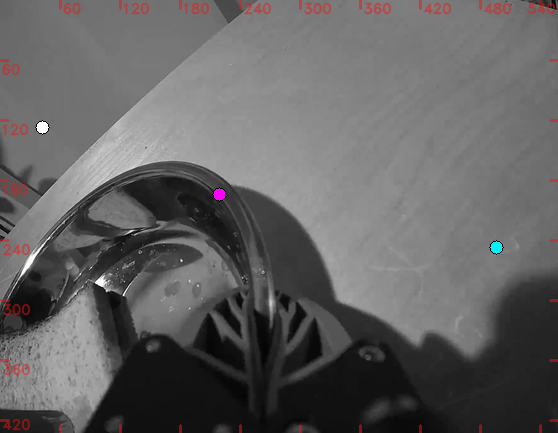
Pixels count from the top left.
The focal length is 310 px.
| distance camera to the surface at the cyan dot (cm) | 10 |
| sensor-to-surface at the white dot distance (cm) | 131 |
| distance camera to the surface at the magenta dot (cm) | 12 |
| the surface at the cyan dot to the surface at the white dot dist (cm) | 176 |
